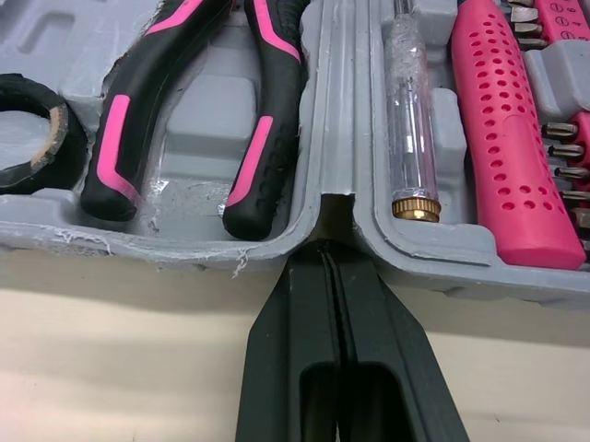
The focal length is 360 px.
**Question:** Seen from the camera, which is farther off, the spot at pixel (458,240) or the spot at pixel (221,39)?
**Answer:** The spot at pixel (221,39)

**Question:** Tell me how far into the scene the spot at pixel (421,235) sits, measured from the camera.
**Answer:** Approximately 8.7 centimetres

**Question:** How far away from the viewer does the spot at pixel (275,162) sit?
**Answer:** Approximately 9.4 centimetres

**Question:** Which one is farther, camera-wise: the spot at pixel (192,170) or the spot at pixel (151,240)?
**Answer:** The spot at pixel (192,170)

**Question:** Need depth of the spot at pixel (555,404) from the camera.
**Answer:** Approximately 8.8 centimetres

